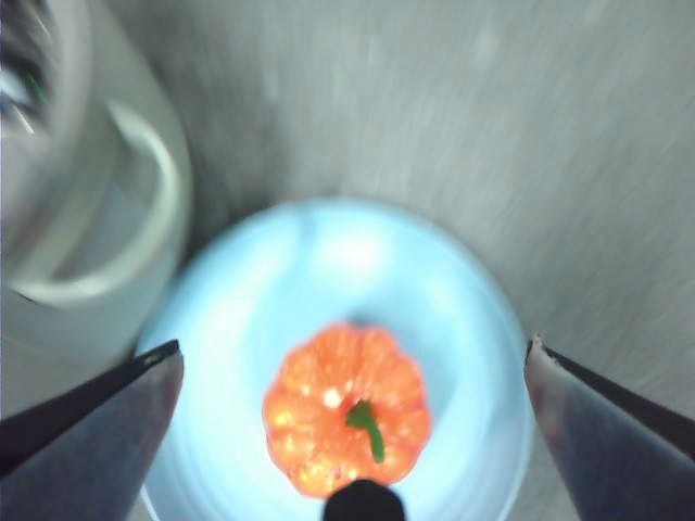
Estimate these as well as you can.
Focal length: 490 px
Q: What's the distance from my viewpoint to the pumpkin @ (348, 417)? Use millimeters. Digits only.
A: 207
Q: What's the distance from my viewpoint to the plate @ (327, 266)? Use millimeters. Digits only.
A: 286
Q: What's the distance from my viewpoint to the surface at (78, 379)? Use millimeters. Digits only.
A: 227
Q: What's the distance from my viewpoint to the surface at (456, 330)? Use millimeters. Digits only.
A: 275
